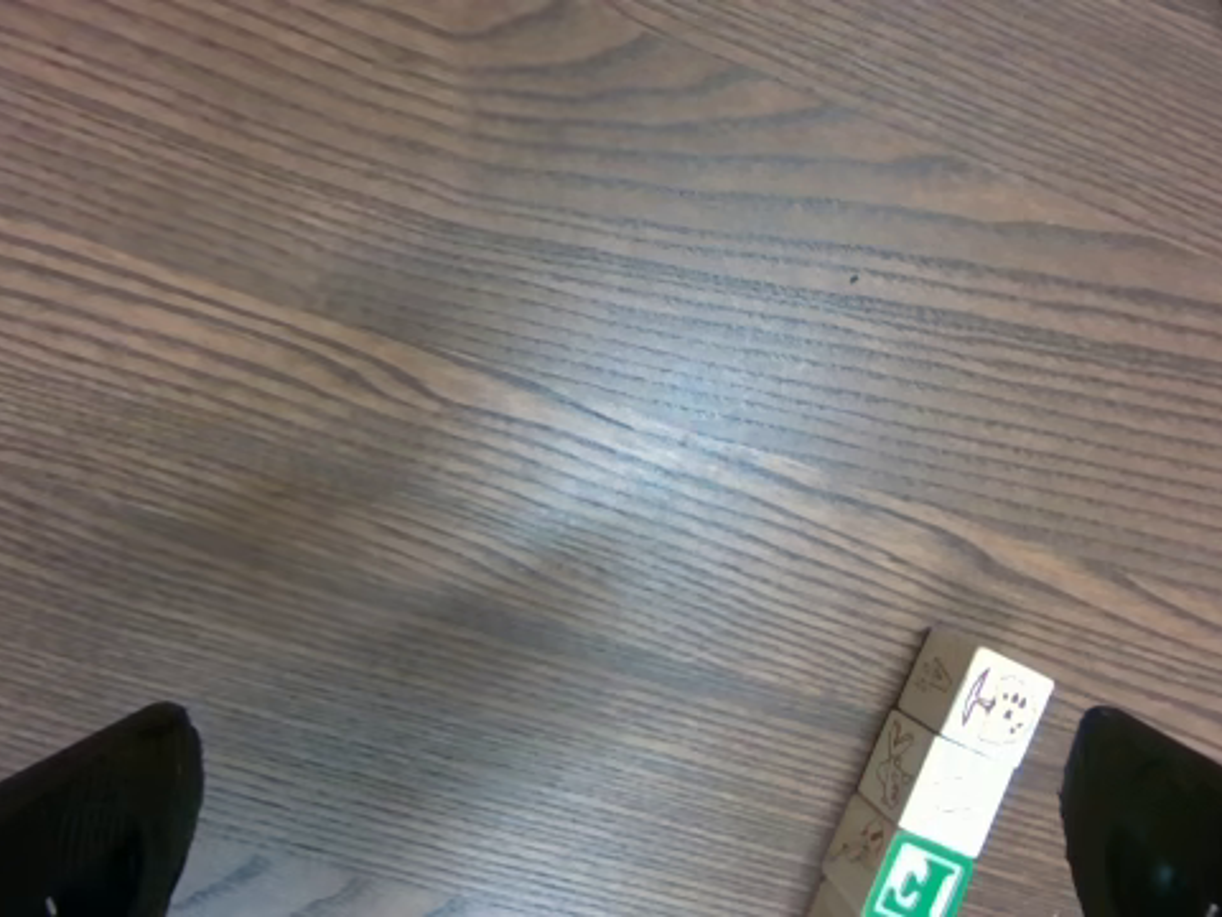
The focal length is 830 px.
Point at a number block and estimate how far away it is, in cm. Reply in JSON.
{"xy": [976, 696], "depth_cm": 25.5}
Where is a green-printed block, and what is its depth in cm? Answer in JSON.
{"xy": [925, 874], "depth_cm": 25.2}
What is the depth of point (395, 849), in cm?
25.6
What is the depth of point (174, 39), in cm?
24.4
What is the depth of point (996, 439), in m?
0.288
